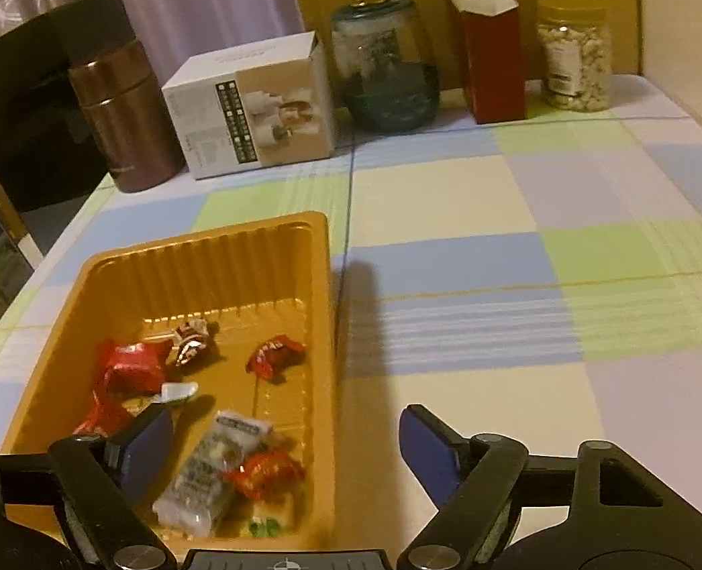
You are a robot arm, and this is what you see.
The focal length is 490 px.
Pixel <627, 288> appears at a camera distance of 0.35 m.
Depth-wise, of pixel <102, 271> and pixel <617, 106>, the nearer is pixel <102, 271>.
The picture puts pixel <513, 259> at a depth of 0.40 m.
